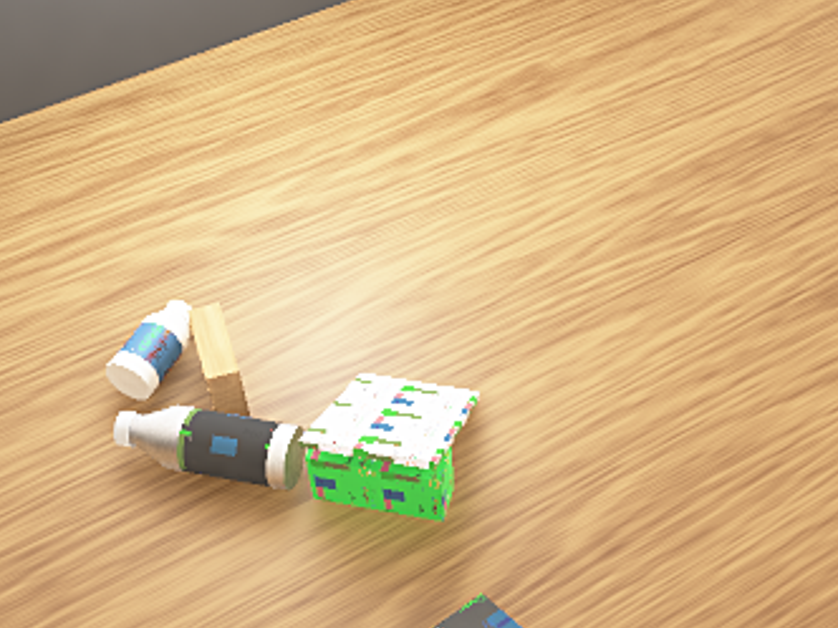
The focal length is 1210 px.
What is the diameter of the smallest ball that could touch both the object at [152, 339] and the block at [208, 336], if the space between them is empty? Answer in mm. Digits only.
9
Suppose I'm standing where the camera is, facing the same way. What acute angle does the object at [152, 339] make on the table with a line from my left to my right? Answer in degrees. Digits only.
66
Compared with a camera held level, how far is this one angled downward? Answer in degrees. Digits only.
45
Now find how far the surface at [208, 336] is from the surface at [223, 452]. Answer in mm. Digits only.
121
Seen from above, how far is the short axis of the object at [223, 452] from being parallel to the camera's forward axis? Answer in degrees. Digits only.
15
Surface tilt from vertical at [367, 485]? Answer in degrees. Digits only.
0
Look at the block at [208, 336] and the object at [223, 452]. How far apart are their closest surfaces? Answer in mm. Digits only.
12
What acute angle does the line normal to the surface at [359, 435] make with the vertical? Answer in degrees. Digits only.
28
